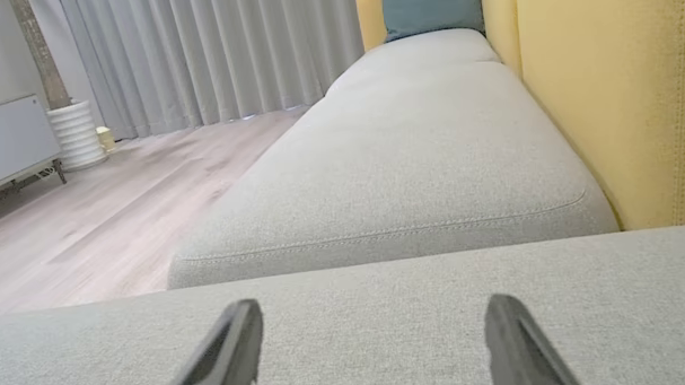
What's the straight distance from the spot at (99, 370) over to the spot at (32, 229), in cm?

Approx. 229.7 cm.

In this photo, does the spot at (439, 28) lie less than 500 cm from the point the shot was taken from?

Yes.

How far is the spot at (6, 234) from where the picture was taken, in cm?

Approx. 240.1 cm.

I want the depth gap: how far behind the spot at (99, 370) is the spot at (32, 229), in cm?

Approx. 199.9 cm.

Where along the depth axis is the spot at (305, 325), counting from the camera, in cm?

Approx. 37.1 cm.

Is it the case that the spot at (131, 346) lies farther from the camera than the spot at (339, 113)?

No.

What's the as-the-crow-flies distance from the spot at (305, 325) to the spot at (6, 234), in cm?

Approx. 246.7 cm.

